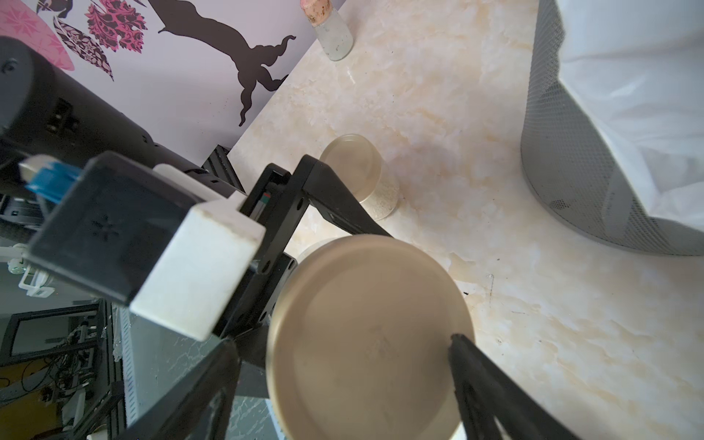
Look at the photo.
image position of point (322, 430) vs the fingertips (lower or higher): lower
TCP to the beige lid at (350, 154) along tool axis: 0.235 meters
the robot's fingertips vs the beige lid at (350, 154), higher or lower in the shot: lower
